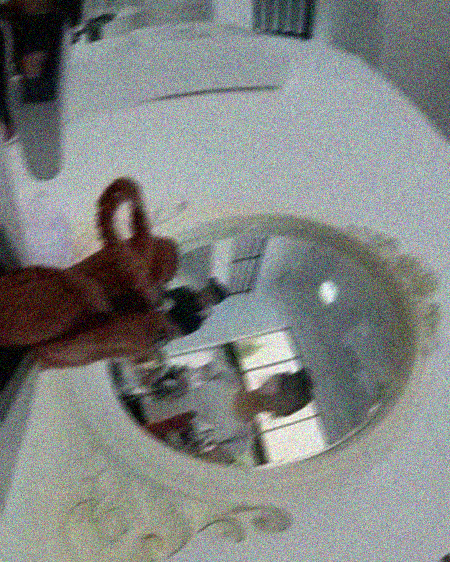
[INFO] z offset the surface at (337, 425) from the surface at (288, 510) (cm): 9.8
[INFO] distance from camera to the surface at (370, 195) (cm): 66.6
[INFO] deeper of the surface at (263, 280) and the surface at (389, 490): surface at (263, 280)
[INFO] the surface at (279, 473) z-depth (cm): 28.1
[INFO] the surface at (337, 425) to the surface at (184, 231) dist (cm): 44.6
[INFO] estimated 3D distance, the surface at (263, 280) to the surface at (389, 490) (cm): 42.7
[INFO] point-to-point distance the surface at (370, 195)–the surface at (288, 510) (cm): 72.7
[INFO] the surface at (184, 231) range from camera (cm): 52.1
